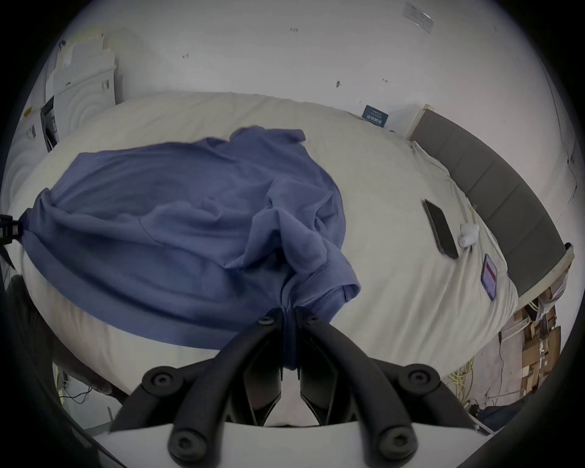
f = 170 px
Q: Estimate depth: pixel 167,330. I need it in inches.
A: 4.3 inches.
Q: In this image, which is closer: pixel 442,261 or pixel 384,159?
A: Pixel 442,261.
Q: Can you tell if pixel 389,117 is more than 69 inches away from the camera? True or false?
A: False.
Q: Can you tell how far pixel 362,317 is from the camera, in inches?
A: 6.3 inches.
Q: Determine whether pixel 316,321 is positioned at a distance of less than 8 inches from the camera. True or false?
A: True.
Q: distance from camera to pixel 383,308, in inches?
A: 6.7 inches.
Q: What is the distance between pixel 167,330 and pixel 316,321, measured point to point, in inches?
A: 5.1 inches.
